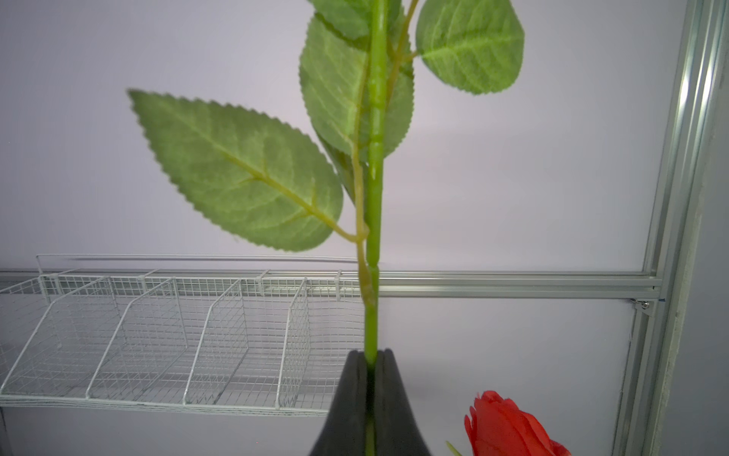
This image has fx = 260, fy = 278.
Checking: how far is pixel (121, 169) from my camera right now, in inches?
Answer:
16.5 inches.
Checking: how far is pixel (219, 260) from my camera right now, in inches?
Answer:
16.9 inches.
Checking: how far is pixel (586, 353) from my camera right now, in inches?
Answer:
16.5 inches.
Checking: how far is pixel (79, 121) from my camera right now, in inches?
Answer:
16.2 inches.
